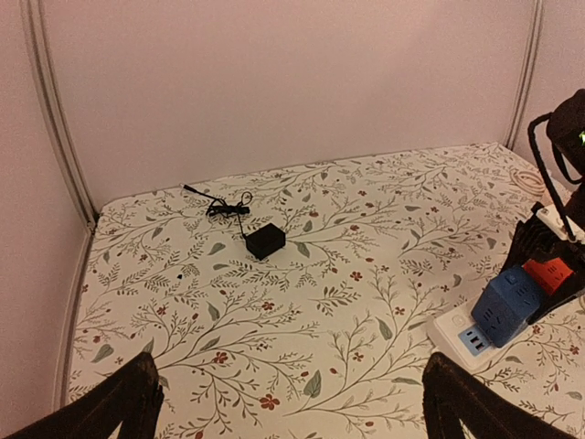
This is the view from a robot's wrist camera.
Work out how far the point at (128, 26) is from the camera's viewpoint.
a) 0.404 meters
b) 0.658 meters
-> a
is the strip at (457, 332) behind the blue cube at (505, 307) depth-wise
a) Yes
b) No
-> a
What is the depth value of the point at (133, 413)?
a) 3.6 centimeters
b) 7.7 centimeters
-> b
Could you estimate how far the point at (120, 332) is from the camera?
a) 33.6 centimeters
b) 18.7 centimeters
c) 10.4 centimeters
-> a
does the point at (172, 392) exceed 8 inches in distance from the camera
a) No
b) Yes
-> b
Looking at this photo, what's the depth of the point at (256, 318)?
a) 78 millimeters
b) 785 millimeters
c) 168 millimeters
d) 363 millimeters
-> d
